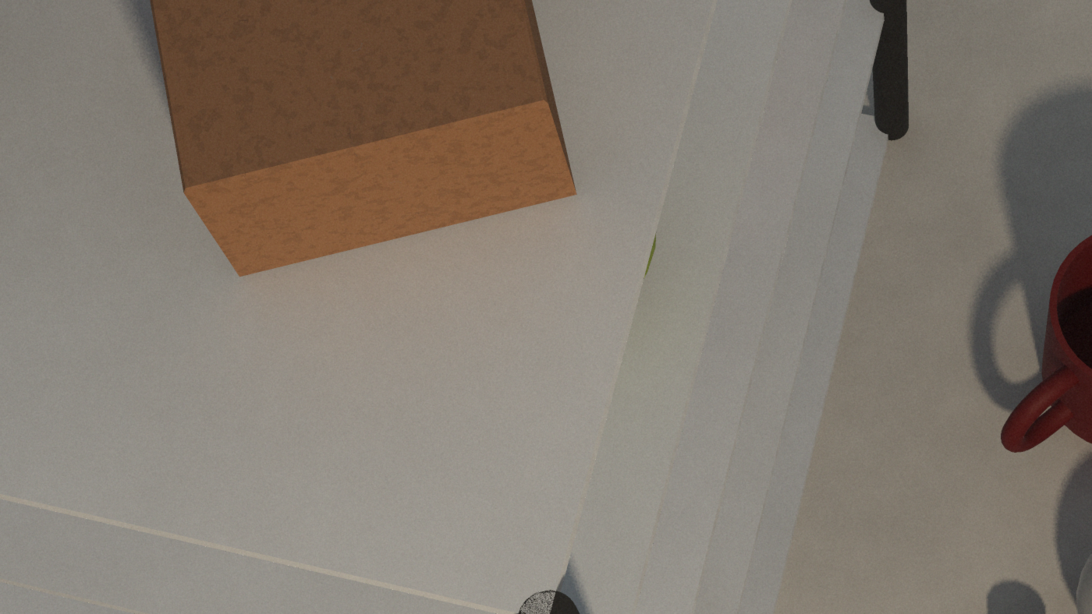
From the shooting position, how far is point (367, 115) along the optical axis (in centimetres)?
69.4

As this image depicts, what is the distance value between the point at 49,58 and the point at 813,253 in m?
0.446

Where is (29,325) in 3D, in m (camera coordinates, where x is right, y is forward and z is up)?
(-0.139, 0.755, -0.005)

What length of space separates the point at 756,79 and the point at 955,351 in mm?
405

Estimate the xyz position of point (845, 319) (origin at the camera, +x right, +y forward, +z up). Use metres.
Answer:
(0.137, 1.281, -0.006)

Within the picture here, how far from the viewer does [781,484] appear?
4.108 ft

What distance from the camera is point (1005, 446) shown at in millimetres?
1205

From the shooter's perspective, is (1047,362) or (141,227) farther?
(1047,362)

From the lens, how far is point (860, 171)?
129.8cm

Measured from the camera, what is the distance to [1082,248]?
1186 mm

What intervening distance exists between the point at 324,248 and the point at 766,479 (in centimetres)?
41.0

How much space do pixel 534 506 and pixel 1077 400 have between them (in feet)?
1.770

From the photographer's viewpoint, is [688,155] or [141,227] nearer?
[141,227]

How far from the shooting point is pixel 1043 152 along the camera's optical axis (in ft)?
4.254

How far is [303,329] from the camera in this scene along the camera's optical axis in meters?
0.744

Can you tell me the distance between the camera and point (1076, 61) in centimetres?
131.0

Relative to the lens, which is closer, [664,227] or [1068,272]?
[664,227]

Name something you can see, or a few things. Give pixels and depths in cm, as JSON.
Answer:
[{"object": "mug", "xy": [1061, 361], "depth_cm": 118.8}]
